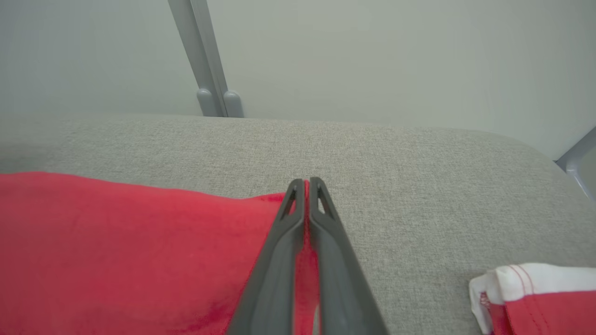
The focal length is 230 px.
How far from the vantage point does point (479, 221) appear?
0.623ft

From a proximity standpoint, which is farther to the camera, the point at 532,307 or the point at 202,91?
the point at 202,91

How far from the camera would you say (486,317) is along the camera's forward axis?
13.7 centimetres

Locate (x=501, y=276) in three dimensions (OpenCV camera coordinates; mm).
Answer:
(115, 62, 125)

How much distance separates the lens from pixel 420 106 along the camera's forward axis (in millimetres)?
544

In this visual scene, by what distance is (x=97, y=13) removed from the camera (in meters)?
0.442

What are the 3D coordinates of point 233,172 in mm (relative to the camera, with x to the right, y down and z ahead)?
(-60, 6, 213)

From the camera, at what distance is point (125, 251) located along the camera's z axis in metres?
0.150

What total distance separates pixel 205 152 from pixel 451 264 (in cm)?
23.2

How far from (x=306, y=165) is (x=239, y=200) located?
7.4cm

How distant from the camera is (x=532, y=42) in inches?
16.58

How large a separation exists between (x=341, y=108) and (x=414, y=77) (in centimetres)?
16.9

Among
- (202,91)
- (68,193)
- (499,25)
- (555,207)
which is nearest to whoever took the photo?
(68,193)

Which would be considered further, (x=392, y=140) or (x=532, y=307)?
(x=392, y=140)

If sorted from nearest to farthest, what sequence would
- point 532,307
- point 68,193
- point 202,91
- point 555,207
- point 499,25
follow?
point 532,307 < point 68,193 < point 555,207 < point 499,25 < point 202,91

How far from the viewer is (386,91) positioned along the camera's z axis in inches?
20.59

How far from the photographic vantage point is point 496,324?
0.413ft

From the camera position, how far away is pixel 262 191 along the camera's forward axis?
0.198 meters

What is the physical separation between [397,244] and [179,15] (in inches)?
21.33

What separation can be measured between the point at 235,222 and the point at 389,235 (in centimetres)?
11.6

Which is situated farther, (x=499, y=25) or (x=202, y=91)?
(x=202, y=91)

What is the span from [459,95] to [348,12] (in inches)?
12.48

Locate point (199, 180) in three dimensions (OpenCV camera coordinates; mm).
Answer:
(-88, 13, 204)
